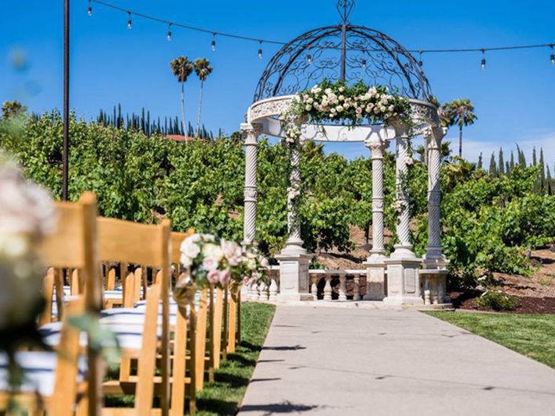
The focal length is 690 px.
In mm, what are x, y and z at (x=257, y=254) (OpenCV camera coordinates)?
(-160, 369, 5463)

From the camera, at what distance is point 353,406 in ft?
14.2

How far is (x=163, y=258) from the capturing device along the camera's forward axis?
2.77 m

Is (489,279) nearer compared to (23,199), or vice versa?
(23,199)

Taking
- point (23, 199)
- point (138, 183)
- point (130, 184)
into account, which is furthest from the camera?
point (138, 183)

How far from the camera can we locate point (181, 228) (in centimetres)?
2187

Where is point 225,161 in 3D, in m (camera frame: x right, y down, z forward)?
(-2.72, -2.43, 36.55)

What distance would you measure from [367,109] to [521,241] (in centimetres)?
1366

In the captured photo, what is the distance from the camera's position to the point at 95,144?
3837cm

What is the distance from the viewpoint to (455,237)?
691 inches

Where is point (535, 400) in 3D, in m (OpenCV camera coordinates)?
(1.69, 1.26, 4.57)

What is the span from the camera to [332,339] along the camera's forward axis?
8030 mm

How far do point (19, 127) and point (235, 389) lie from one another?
12.5ft

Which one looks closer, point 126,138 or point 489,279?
point 489,279

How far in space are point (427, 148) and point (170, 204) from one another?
11.7 metres

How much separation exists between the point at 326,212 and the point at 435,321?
39.1 ft

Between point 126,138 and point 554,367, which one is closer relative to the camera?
point 554,367

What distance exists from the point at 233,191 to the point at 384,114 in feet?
48.1

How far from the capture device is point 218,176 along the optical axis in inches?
1180

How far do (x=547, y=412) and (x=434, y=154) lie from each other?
36.5 feet

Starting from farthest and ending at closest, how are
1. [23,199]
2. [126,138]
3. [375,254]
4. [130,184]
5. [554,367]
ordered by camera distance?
[126,138] > [130,184] > [375,254] > [554,367] > [23,199]

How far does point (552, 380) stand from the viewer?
212 inches

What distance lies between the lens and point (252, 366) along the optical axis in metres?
6.04
